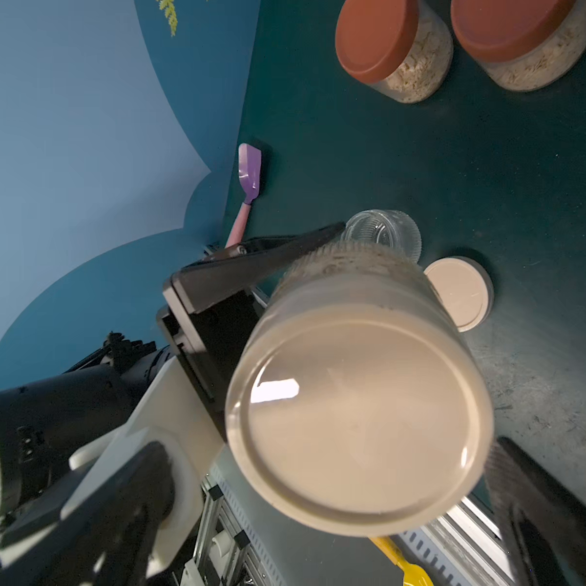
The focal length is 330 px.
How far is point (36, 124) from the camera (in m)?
0.49
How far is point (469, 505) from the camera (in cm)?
39.6
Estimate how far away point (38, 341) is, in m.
0.66
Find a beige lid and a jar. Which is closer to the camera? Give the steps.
Beige lid: pixel (460, 279), depth ~ 36.0 cm
Jar: pixel (391, 35), depth ~ 29.1 cm
Compare the depths: 29.1 < 36.0
Closer to the camera: jar
